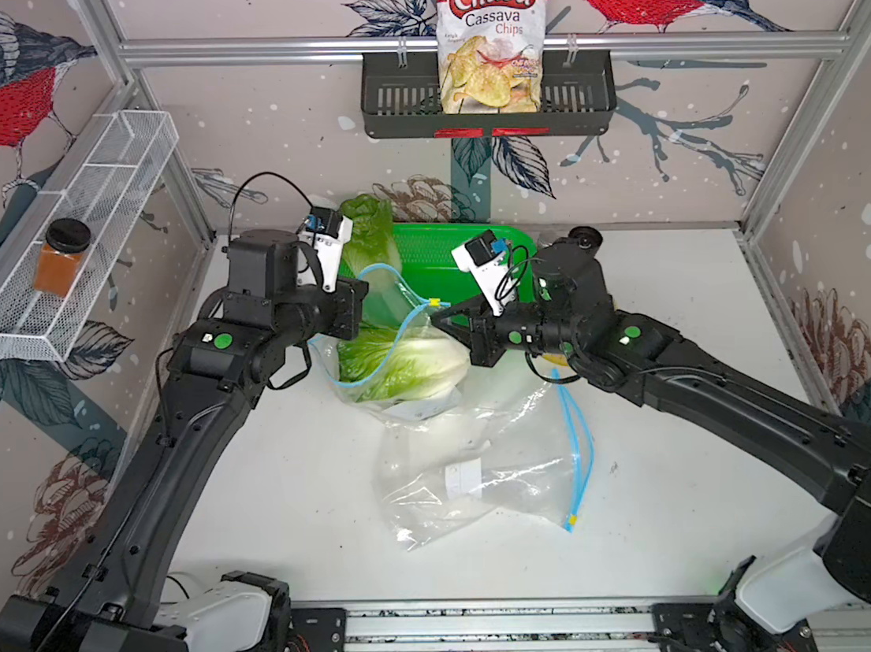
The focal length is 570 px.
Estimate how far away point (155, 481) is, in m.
0.434
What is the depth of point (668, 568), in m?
0.816
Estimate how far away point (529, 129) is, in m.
0.901
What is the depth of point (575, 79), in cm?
95.4
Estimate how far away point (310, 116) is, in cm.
108.9
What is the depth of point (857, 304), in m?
1.001
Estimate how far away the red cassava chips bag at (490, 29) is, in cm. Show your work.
Physical size ≈ 16.5 cm
Edge pixels: (436, 29), (543, 29)
Size in pixels = 543 - 436 = 107 px
Distance = focal length × physical size / size in pixels = 570 × 16.5 / 107 = 87.9 cm
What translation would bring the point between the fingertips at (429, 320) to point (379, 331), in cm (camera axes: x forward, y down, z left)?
3.8, 1.8, 6.8
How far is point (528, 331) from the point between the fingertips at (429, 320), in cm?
14.4
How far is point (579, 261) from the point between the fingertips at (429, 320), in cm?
22.7
